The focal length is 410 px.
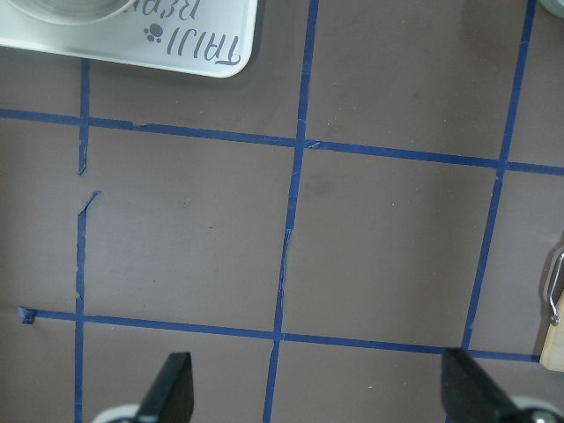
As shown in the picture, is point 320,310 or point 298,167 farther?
point 320,310

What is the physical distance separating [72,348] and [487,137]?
562 millimetres

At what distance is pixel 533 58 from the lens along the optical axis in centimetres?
45.4

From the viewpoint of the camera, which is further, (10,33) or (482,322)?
(482,322)

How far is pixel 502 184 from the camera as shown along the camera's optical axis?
1.576 ft

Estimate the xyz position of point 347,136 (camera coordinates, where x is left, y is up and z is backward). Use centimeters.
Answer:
(-7.3, 8.6, -46.8)

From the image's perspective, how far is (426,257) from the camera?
496 millimetres

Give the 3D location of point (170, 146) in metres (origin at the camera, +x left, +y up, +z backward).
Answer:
(0.129, 0.074, -0.466)

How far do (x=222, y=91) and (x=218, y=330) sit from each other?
0.288 meters

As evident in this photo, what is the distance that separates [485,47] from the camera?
1.482 ft

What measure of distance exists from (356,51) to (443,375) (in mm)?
388

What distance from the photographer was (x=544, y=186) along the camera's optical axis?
0.481 metres

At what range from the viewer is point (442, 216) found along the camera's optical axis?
487mm

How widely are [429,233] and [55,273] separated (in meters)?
0.451

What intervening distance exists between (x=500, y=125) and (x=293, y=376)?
15.48 inches

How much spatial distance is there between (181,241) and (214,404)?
220 mm

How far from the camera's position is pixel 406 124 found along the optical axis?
46.7 centimetres

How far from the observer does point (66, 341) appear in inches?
20.06

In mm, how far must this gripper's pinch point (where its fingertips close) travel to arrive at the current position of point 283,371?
390

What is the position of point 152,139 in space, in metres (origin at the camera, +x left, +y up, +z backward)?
(0.149, 0.081, -0.464)

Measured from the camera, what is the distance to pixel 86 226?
0.479 metres

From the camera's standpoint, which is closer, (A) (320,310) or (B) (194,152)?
(B) (194,152)

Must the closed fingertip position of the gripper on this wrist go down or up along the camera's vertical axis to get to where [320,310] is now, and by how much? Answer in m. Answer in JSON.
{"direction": "down", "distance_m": 0.065}

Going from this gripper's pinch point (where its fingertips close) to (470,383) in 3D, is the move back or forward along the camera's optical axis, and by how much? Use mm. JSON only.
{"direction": "back", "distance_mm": 38}

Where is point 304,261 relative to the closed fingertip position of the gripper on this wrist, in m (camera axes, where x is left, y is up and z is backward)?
(-0.013, -0.002, -0.335)
